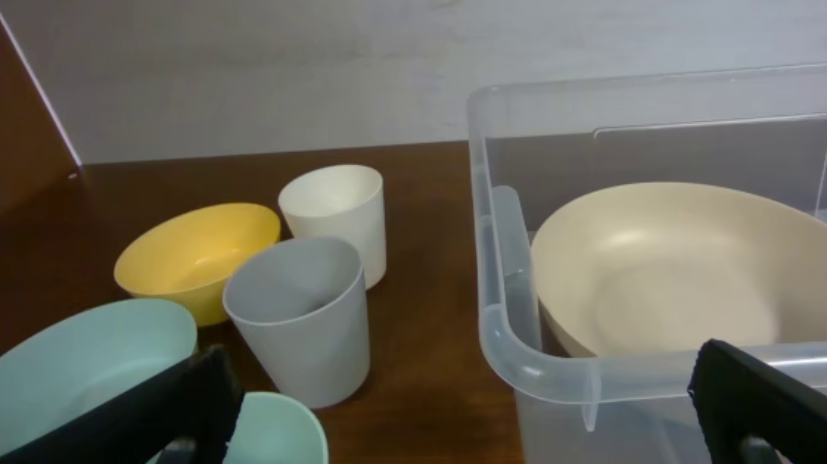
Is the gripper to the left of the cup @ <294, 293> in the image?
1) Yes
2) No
2)
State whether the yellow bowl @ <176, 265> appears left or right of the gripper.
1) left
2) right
1)
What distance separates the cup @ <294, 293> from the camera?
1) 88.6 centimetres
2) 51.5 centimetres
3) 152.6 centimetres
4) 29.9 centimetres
4)
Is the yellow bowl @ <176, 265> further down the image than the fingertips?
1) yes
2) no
2)
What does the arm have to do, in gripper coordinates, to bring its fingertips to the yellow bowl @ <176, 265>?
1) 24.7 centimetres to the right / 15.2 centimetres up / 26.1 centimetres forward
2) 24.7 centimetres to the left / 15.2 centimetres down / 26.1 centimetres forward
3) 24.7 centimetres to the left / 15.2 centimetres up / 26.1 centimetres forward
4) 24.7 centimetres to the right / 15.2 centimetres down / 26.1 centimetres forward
2)
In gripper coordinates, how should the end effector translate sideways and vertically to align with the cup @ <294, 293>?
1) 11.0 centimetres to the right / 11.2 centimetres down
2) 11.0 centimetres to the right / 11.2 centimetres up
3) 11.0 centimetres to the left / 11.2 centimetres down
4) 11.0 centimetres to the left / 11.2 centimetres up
3)
